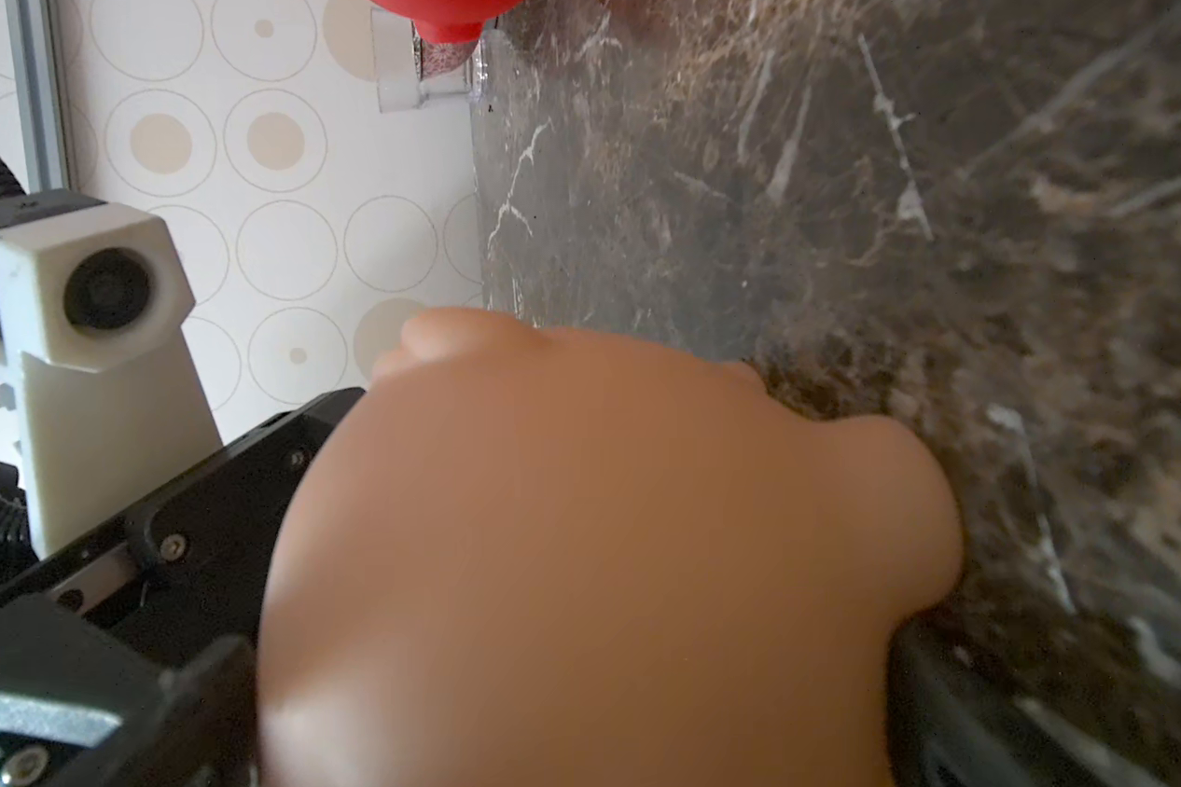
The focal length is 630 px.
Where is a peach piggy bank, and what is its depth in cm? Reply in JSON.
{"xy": [676, 596], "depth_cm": 8.2}
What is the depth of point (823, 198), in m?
0.117
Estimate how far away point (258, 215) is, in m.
0.694
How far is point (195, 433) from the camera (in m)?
0.187
